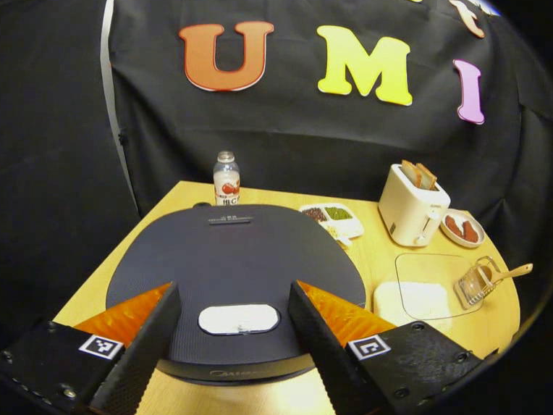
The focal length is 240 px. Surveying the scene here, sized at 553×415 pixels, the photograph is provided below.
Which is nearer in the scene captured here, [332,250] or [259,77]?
[332,250]

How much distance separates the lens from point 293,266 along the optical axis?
193 millimetres

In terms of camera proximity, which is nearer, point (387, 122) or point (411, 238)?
point (411, 238)

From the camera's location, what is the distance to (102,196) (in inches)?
26.38

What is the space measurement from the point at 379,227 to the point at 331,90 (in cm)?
46.7

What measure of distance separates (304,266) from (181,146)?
0.674 metres

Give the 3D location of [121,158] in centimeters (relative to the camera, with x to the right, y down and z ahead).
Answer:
(-59.2, -21.1, 72.4)

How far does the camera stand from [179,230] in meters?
0.228

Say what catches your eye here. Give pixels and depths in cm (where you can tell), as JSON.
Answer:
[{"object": "dark rice cooker", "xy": [235, 271], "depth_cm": 18.1}, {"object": "chopstick holder", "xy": [474, 284]}, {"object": "wooden spoon", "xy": [512, 273]}, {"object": "pale button", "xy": [239, 319]}]

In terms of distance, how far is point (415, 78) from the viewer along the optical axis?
0.541 metres

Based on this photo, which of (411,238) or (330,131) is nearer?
(411,238)

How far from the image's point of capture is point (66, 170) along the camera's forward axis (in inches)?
19.77

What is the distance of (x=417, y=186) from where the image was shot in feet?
1.548

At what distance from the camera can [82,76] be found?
0.418 metres

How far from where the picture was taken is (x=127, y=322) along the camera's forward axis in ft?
0.279

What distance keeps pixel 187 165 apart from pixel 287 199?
0.373m

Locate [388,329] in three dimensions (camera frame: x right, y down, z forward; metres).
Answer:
(0.057, 0.068, 0.089)

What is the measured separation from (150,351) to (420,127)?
0.856 meters
